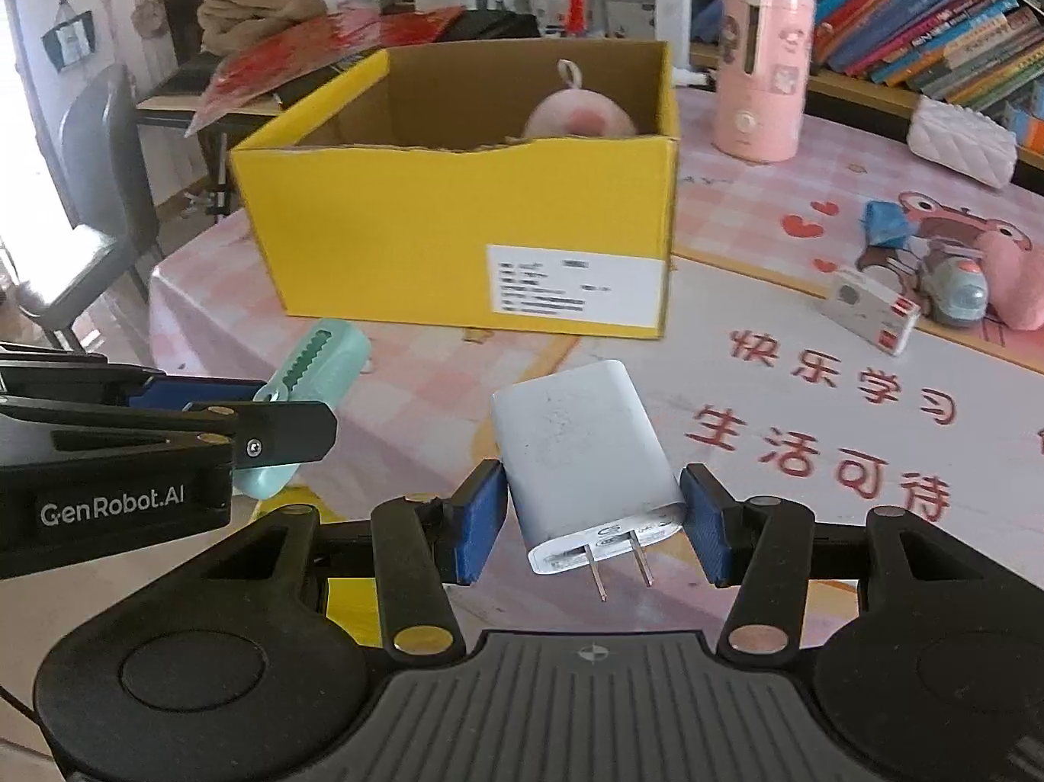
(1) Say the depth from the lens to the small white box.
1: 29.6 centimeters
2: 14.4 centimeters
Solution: 1
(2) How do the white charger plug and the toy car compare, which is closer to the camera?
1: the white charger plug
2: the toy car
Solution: 1
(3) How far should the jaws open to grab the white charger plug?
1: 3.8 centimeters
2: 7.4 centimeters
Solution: 1
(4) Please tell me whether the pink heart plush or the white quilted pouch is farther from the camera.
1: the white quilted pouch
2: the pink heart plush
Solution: 1
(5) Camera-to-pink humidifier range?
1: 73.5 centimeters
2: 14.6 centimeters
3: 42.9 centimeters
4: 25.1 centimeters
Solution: 3
